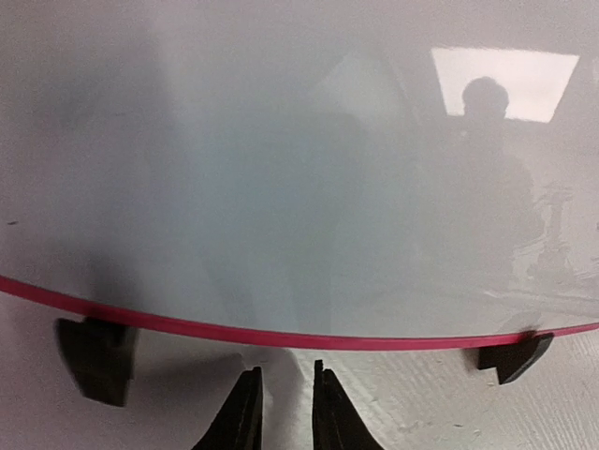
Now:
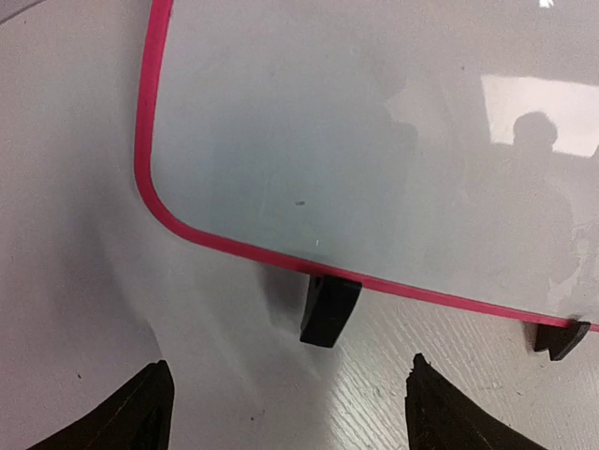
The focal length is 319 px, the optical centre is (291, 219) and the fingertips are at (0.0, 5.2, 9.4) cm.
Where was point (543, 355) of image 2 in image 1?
[491, 374]
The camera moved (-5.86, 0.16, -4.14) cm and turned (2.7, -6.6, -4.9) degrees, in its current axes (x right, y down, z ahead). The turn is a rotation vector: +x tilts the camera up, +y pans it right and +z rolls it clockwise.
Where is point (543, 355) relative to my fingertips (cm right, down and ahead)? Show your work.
Match in image 1: (491, 374)
Lens distortion: too large to triangulate
Depth by eye ≈ 15.1 cm
Right of the camera ≈ 16.6 cm
Down from the camera ≈ 9.0 cm
From the fingertips = (right, down, depth) - fingertips = (16.6, 9.0, 15.1) - (0.0, 5.2, 9.4) = (16.6, 3.8, 5.7) cm
Would closing now pinch that exact spot? no
